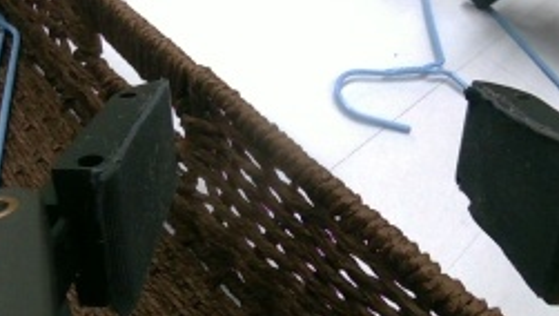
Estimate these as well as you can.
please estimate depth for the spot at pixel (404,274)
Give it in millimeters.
141 mm
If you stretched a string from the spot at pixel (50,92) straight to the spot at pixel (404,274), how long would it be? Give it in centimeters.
26.2 cm
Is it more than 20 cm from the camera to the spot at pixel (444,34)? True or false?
true
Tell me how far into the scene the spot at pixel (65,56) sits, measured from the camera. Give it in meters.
0.267 m
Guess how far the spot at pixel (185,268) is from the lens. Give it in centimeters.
24.9 cm
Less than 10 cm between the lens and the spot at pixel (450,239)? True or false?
false
